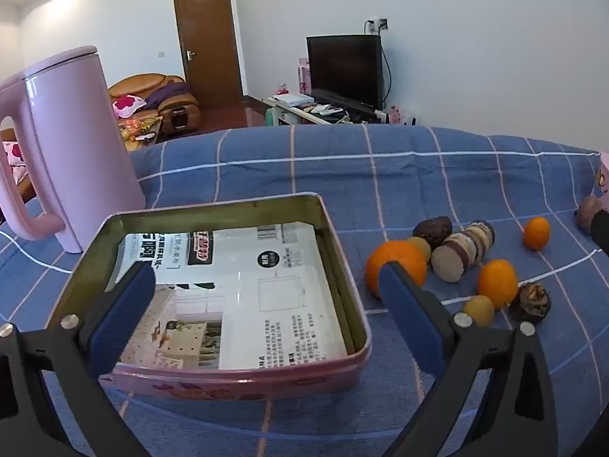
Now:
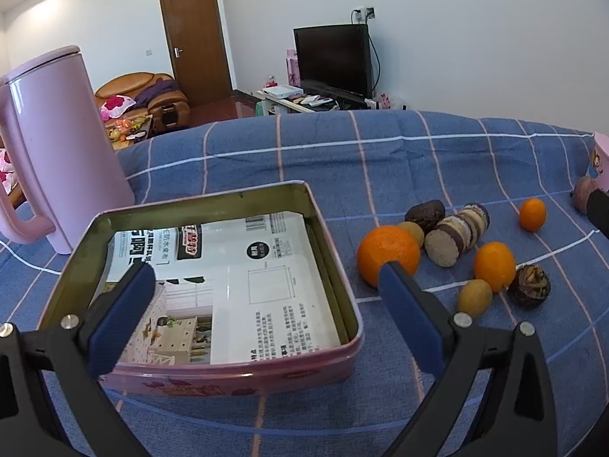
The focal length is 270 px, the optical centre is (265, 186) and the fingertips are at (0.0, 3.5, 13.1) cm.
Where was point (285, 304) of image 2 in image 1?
[294, 313]
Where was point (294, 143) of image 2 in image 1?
[307, 155]
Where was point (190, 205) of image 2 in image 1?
[203, 211]
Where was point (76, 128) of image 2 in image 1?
[90, 130]
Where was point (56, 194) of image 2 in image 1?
[67, 192]
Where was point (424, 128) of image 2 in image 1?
[435, 144]
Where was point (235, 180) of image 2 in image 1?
[248, 189]
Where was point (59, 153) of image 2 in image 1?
[72, 153]
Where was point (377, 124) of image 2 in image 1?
[389, 139]
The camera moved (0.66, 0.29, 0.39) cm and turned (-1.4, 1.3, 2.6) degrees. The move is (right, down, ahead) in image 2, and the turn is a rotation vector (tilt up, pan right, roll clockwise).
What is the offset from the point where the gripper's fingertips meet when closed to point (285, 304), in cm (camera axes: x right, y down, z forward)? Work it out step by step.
Same point in image 1: (294, 313)
Lens distortion: small
With the camera's turn undone = (294, 313) rotated by (1.4, -1.3, -2.6) degrees = (293, 303)
Parallax in x = 293 - 285 = 8 px, too small to triangulate
Estimated depth: about 17.5 cm
Right of the camera: about 1.4 cm
Down from the camera: about 8.1 cm
Offset = (right, down, depth) - fingertips = (1.4, 8.1, 17.5) - (0.0, 3.5, 13.1) = (1.4, 4.6, 4.4) cm
Between the fingers? no
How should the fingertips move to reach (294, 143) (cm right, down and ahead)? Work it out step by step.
Same point in image 1: (307, 155)
Lens distortion: small
With the camera's turn undone = (307, 155) rotated by (1.4, -1.3, -2.6) degrees = (299, 147)
Parallax in x = 299 - 294 = 5 px, too small to triangulate
Estimated depth: about 29.7 cm
Right of the camera = (x - centre x) * depth / focal length = (294 - 265) * 29.7 / 270 = 3.2 cm
Down from the camera = (y - centre y) * depth / focal length = (143 - 186) * 29.7 / 270 = -4.7 cm
Offset = (right, down, depth) - fingertips = (3.2, -4.7, 29.7) - (0.0, 3.5, 13.1) = (3.2, -8.2, 16.6) cm
Between the fingers? no
